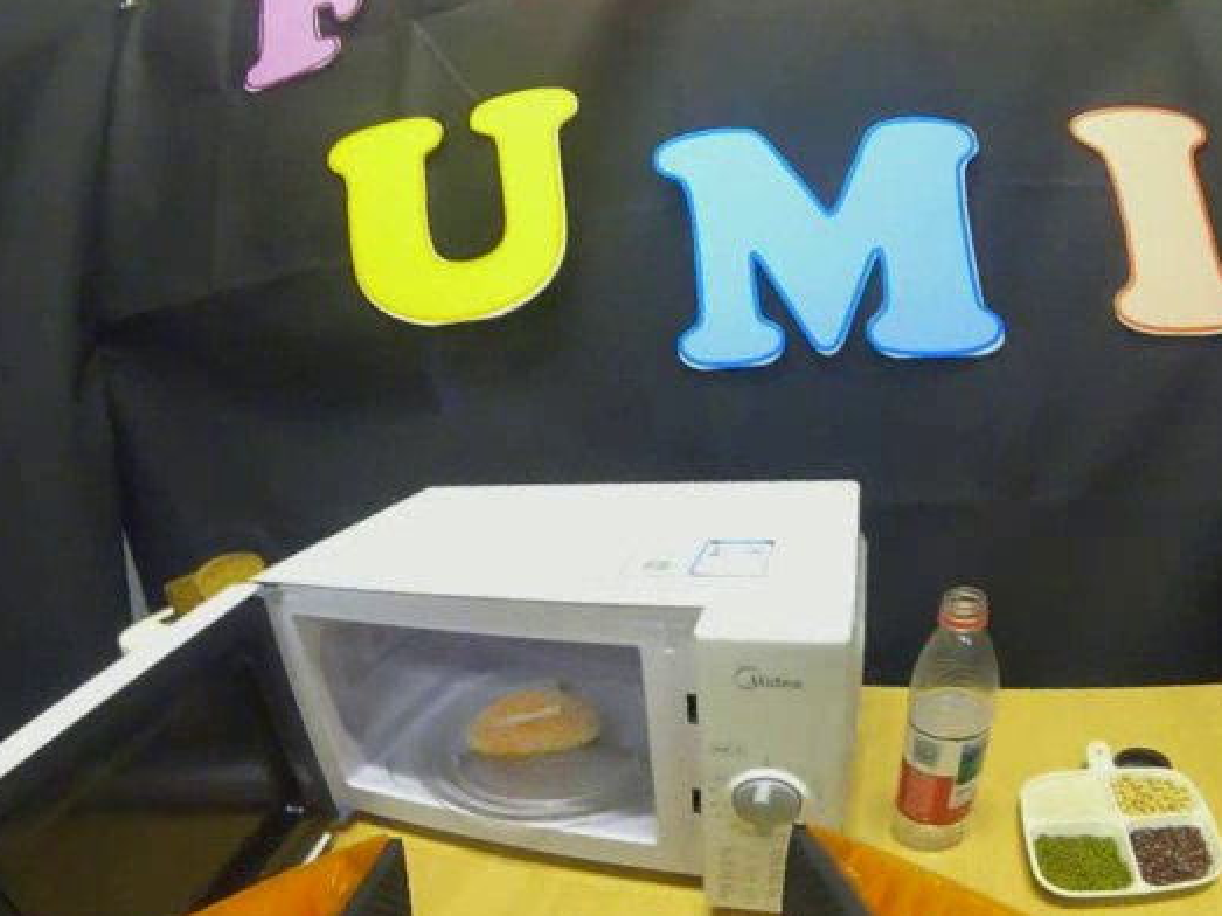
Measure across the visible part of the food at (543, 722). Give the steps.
Actual size ≈ 10.7 cm
Edge pixels: (473, 722), (599, 722)
Size in pixels = 599 - 473 = 126 px
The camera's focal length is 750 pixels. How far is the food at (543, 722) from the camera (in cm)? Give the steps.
Depth = focal length * actual size / size in pixels = 750 * 10.7 / 126 = 63.7 cm
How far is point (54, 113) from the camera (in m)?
0.79
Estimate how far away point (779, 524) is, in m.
0.49
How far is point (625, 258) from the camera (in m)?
0.74
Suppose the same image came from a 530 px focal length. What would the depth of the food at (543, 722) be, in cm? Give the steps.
Depth = focal length * actual size / size in pixels = 530 * 10.7 / 126 = 45.0 cm
